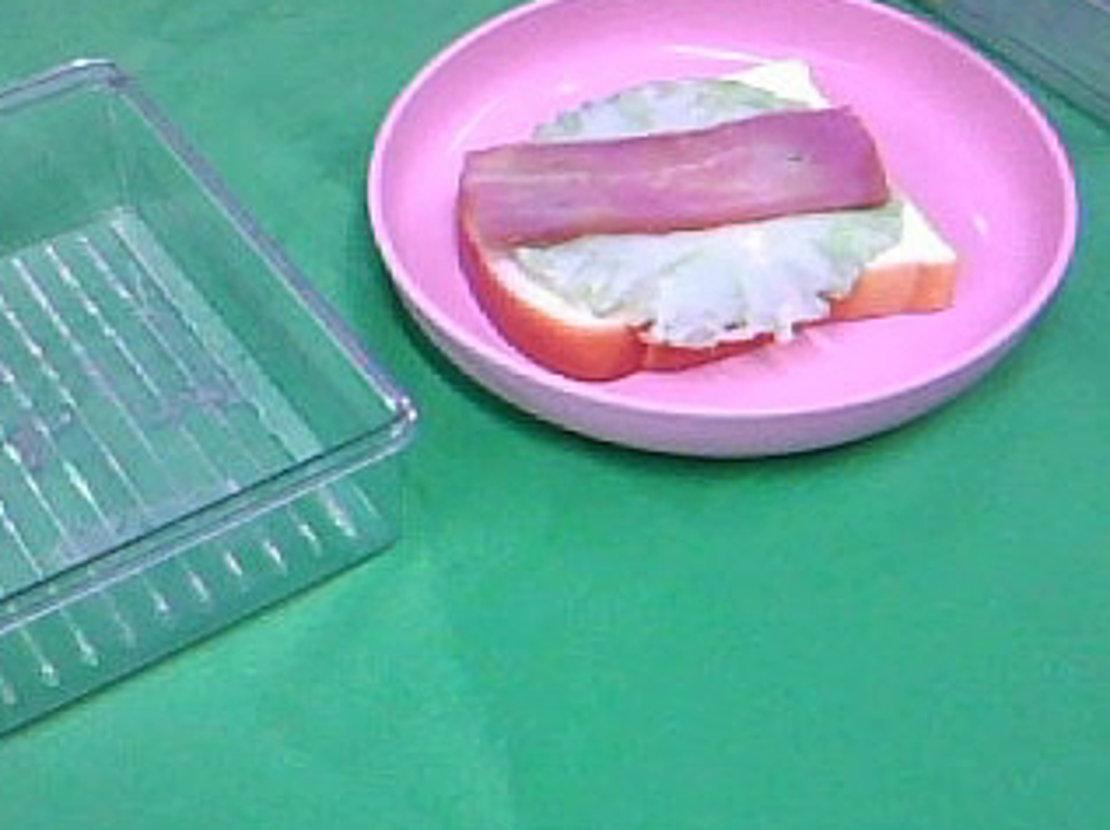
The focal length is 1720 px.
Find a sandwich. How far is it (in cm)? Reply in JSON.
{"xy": [684, 222], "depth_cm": 50.7}
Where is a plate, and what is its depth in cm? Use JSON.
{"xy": [971, 145], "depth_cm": 54.9}
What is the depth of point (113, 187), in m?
0.554
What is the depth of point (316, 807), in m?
0.414
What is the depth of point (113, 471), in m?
0.486
